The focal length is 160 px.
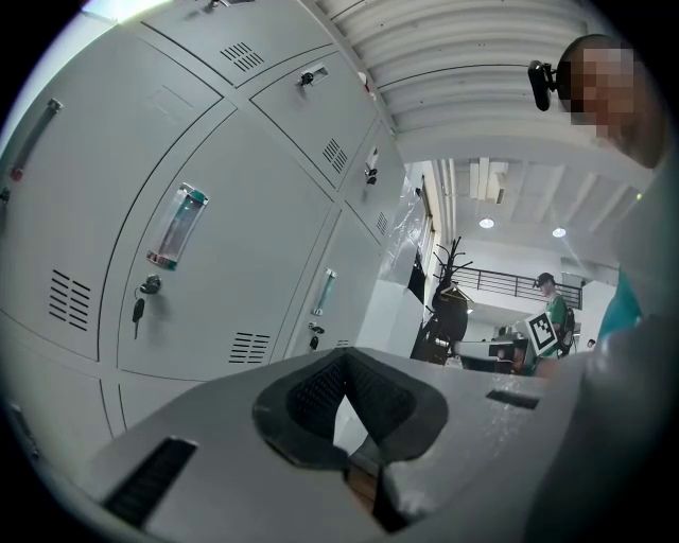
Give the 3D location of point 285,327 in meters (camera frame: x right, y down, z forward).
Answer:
(-0.113, 0.119, 0.303)

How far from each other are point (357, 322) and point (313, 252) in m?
0.304

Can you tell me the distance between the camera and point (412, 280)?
1297mm

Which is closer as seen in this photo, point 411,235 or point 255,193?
point 255,193

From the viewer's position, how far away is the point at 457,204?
443.3cm

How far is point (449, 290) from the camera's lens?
1.107 metres

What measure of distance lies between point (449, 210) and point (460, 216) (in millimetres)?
727

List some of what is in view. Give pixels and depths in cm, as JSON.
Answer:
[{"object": "locker fronts", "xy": [211, 265], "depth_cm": 18.9}]

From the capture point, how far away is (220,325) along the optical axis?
0.205m

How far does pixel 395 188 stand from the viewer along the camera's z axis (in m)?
0.608

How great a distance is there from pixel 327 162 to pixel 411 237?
0.739 metres

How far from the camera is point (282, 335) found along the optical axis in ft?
0.984

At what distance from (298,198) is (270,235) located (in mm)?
92

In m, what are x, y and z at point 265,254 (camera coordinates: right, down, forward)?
(-0.127, -0.025, 0.252)

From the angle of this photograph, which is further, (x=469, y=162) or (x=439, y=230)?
(x=439, y=230)

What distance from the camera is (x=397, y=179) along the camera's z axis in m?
0.616

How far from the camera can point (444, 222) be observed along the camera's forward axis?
4961 mm
